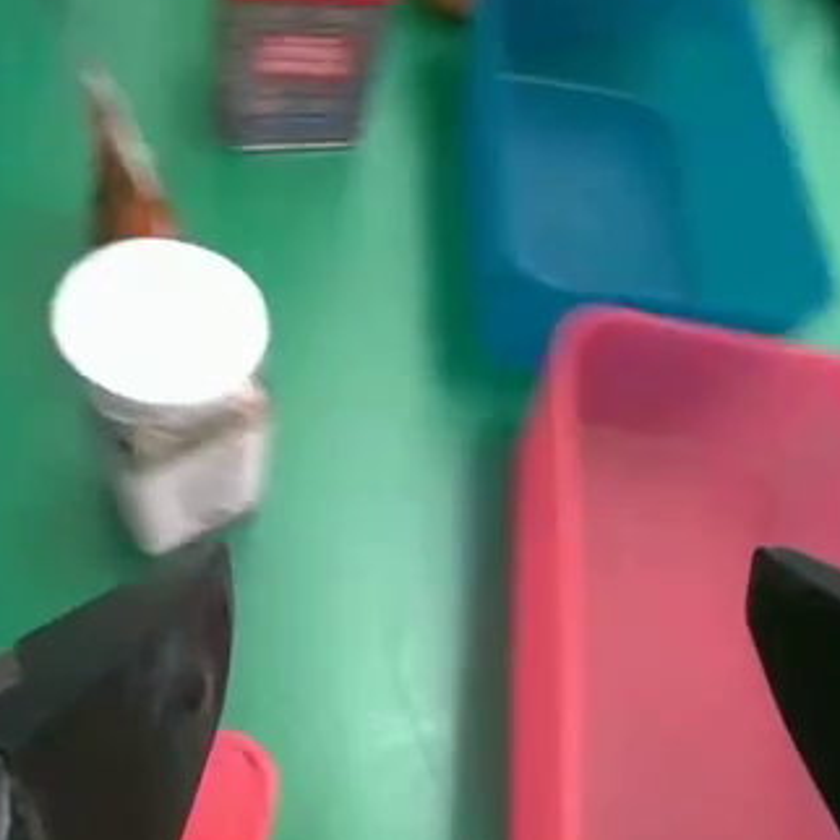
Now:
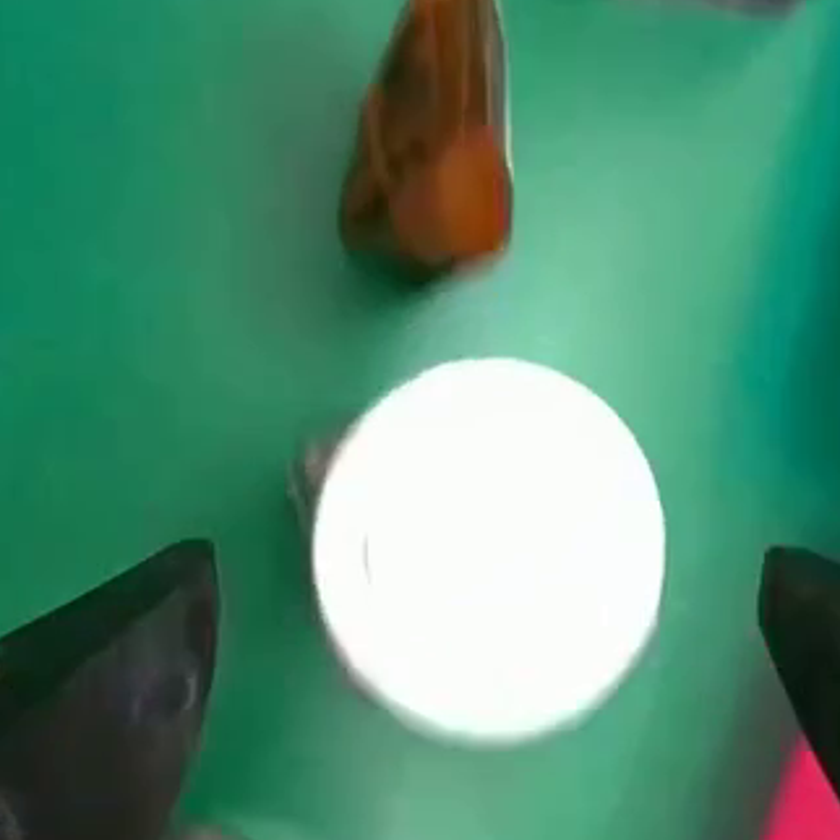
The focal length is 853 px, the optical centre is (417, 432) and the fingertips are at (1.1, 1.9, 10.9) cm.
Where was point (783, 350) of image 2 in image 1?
[422, 327]
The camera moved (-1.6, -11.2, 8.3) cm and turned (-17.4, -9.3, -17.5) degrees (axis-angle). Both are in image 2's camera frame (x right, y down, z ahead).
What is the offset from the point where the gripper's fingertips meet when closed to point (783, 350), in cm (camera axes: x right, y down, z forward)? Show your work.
Match in image 1: (422, 327)
Lens distortion: small
Without the rotation = (422, 327) rotated by (17.4, 9.3, 17.5) degrees = (645, 74)
Shift in y = 74 − 350 = -276 px
Pixels from centre = 74 − 432 = -358 px
Depth = (focal length × move down − pixels from centre × move ahead) ÷ shift = (853 × (-11.2) − (-358) × 8.3) ÷ (-276) = (-9553.6 − (-2971.4)) ÷ (-276) = -6582.2 ÷ (-276) = 23.8 cm
Right of the camera = (x − centre x) × depth ÷ focal length = (783 − 417) × 23.8 ÷ 853 = 10.2 cm
Down from the camera = (y − centre y) × depth ÷ focal length = (350 − 432) × 23.8 ÷ 853 = -2.3 cm
Offset = (right, down, depth) − fingertips = (10.2, -2.3, 23.8) − (1.1, 1.9, 10.9) = (9.1, -4.2, 12.9) cm
If I closed now, would that point be between the fingertips? no
